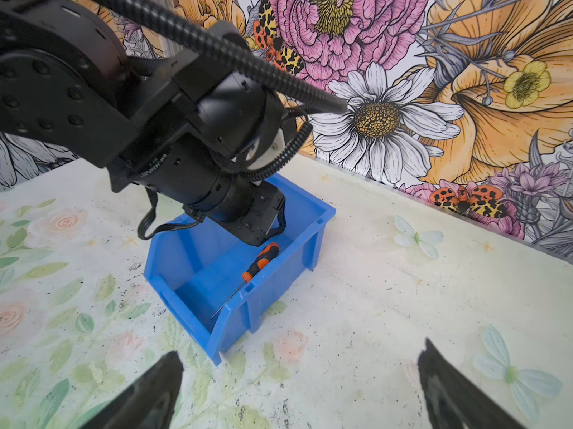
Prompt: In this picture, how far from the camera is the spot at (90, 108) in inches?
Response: Roughly 5 inches

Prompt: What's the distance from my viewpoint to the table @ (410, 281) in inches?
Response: Roughly 16 inches

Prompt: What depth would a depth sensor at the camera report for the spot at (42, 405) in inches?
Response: Roughly 11 inches

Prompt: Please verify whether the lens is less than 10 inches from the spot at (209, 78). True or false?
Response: True

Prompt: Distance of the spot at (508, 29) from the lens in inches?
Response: Roughly 14 inches

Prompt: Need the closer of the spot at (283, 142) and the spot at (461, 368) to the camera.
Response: The spot at (283, 142)

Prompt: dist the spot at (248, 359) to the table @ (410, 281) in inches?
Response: Roughly 11 inches

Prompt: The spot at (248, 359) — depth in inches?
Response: Roughly 12 inches

